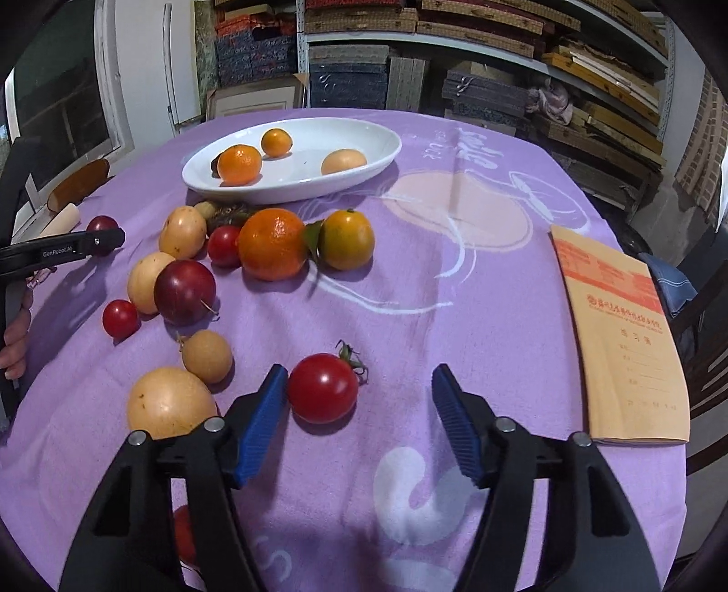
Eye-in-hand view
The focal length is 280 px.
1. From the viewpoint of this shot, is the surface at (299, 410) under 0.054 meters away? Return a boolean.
False
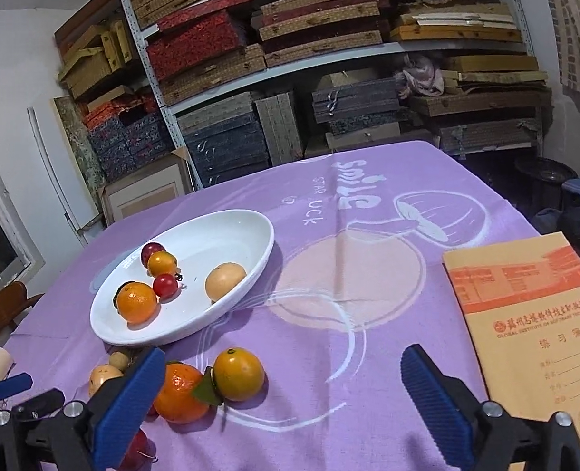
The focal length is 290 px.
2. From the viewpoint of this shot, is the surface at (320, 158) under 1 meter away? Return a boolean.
True
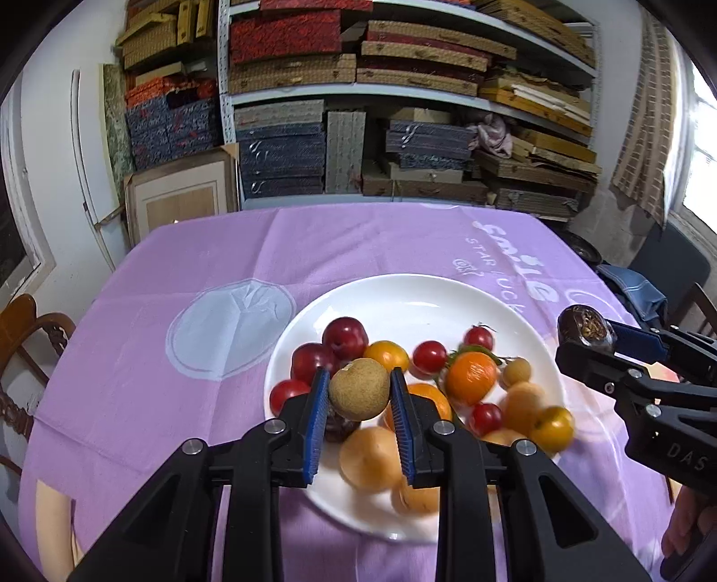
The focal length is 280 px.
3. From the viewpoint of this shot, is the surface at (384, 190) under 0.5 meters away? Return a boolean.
False
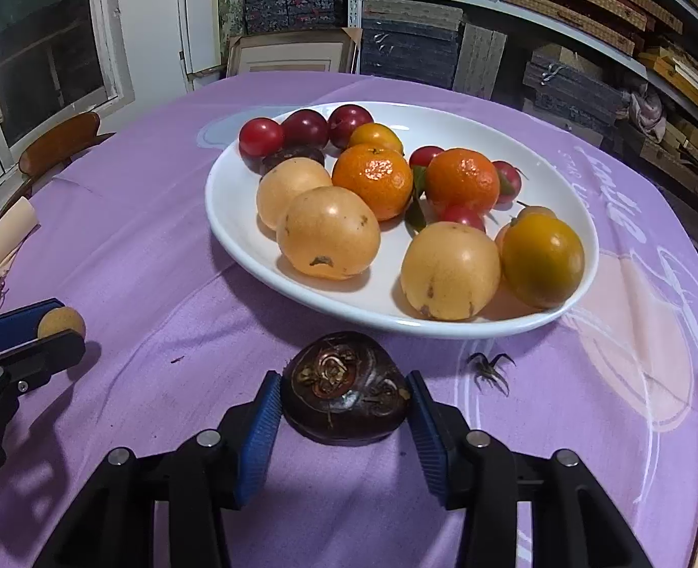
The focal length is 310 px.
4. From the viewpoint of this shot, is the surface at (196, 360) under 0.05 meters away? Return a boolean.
False
